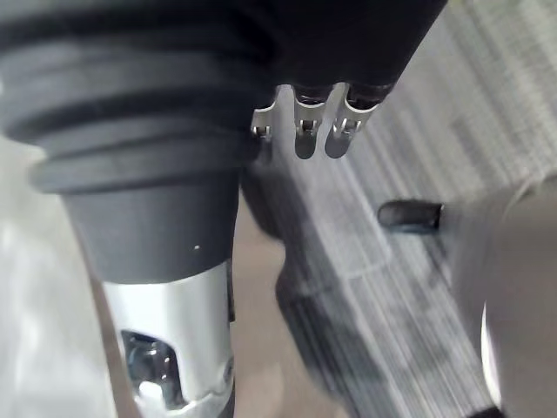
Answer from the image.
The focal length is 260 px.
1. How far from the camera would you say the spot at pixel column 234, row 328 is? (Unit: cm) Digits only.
34.0
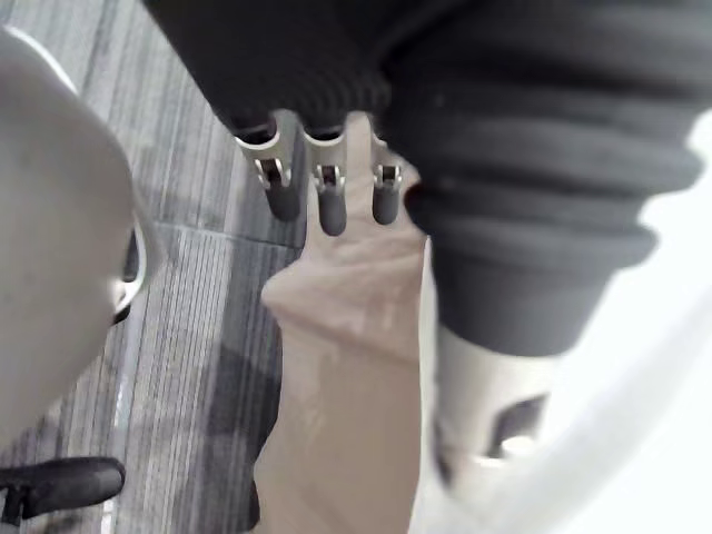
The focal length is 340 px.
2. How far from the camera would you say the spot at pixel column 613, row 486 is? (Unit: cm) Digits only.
11.3
